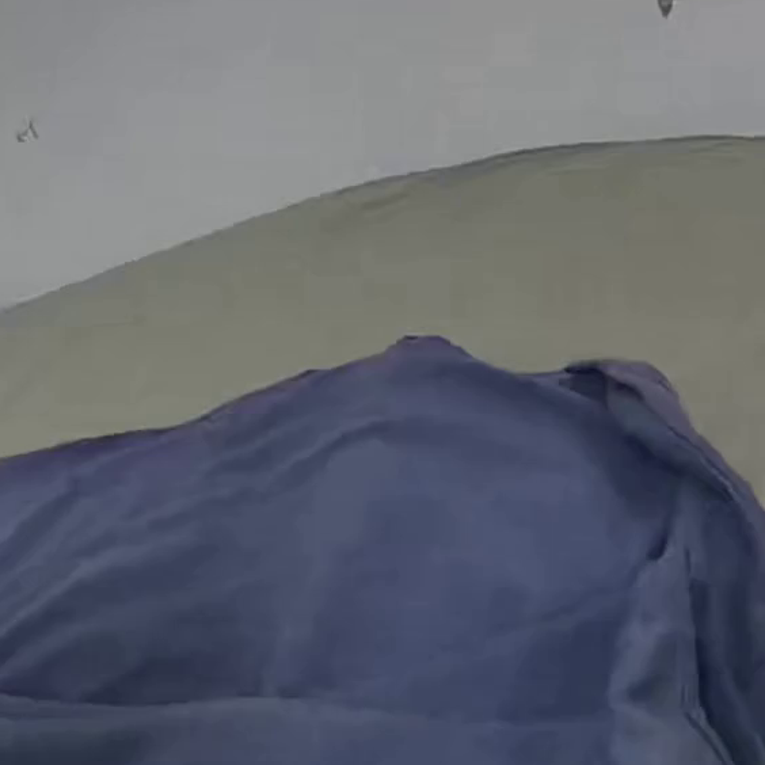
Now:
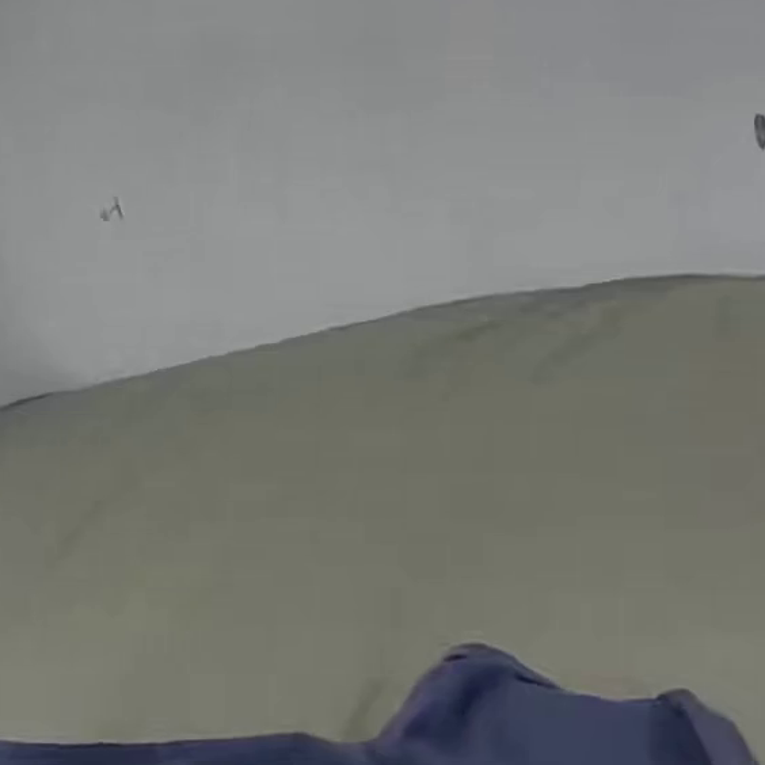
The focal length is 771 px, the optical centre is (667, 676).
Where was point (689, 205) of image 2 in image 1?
[594, 76]
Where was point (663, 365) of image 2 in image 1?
[550, 218]
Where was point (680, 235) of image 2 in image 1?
[585, 106]
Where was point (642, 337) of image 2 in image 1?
[535, 197]
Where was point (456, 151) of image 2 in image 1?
[358, 39]
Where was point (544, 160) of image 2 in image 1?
[446, 41]
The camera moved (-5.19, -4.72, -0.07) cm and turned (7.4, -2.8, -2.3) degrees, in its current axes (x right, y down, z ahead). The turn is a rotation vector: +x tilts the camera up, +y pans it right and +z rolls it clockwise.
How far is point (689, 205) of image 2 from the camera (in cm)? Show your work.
Match in image 1: (594, 76)
Lens distortion: too large to triangulate
Estimated depth ≈ 86.5 cm
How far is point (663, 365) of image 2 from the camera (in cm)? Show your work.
Match in image 1: (550, 218)
Lens distortion: too large to triangulate
Estimated depth ≈ 61.7 cm
